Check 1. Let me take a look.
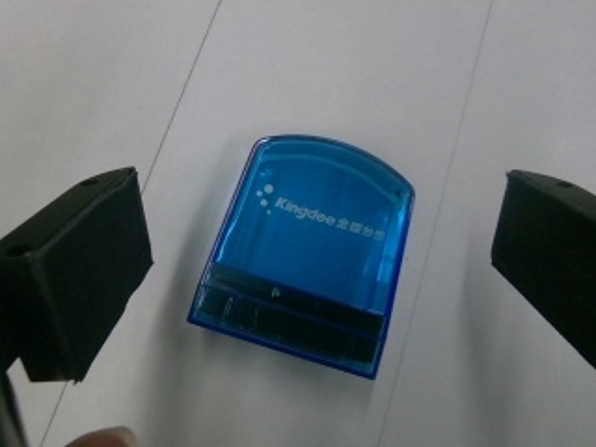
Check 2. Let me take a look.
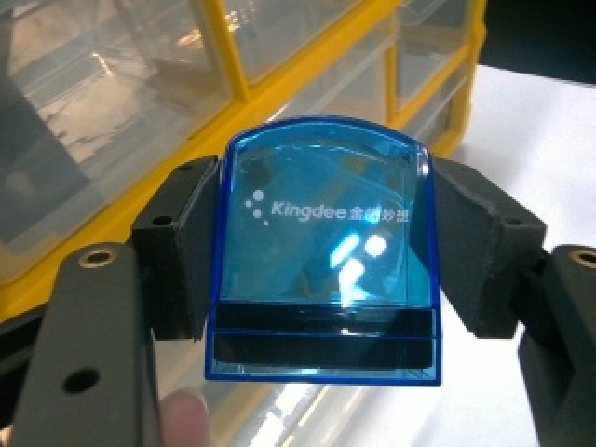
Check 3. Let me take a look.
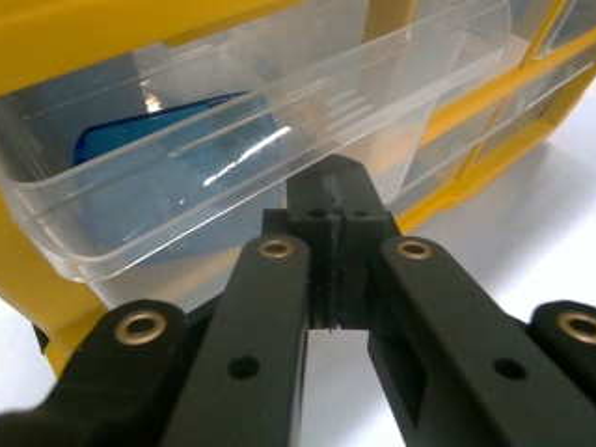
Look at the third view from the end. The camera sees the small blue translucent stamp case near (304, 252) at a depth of 0.107 metres.
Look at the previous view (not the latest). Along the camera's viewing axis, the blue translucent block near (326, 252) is 0.097 metres out.
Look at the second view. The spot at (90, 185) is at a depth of 0.141 metres.
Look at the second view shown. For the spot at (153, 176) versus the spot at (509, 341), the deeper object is the spot at (509, 341).
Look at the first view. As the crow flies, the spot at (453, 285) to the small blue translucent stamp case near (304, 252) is 0.054 metres.
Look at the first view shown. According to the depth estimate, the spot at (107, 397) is 0.116 metres from the camera.
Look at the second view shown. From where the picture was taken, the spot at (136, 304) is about 0.066 metres away.
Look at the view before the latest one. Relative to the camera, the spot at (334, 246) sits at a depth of 0.097 metres.
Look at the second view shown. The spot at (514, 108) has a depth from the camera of 0.461 metres.
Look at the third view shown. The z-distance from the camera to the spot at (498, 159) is 0.321 metres.
